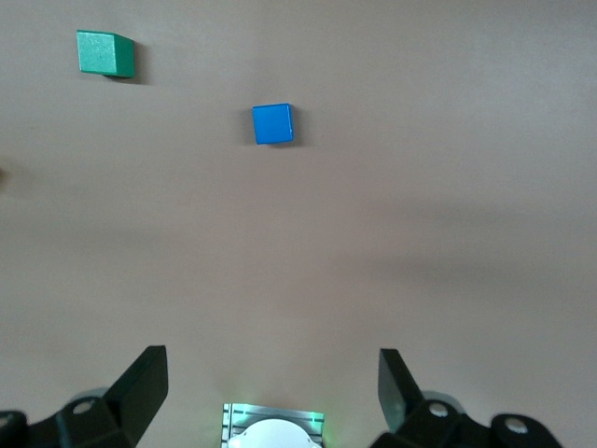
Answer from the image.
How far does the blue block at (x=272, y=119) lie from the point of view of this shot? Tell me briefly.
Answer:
47.9 centimeters from the camera.
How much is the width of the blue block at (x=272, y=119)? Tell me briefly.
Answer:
Best guess: 5.0 centimeters.
